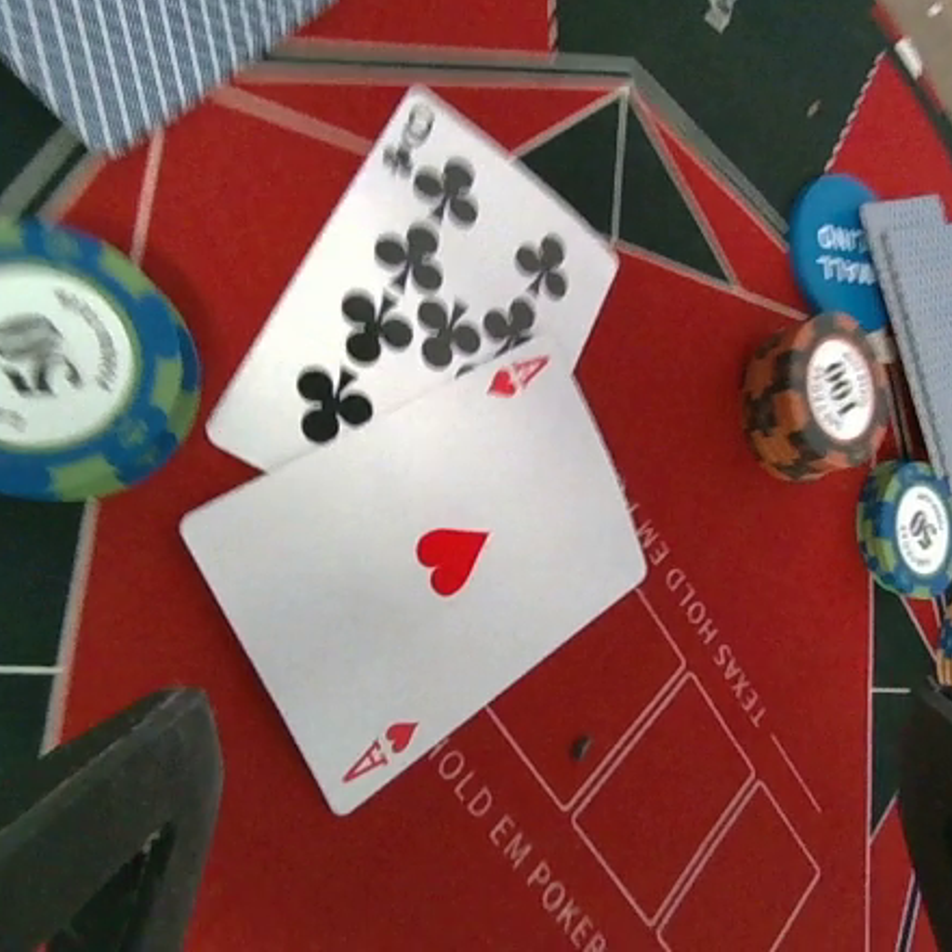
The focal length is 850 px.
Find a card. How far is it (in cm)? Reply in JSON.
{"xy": [397, 574], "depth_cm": 16.0}
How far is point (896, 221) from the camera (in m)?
0.263
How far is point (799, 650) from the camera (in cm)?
22.5
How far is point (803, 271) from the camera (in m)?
0.238
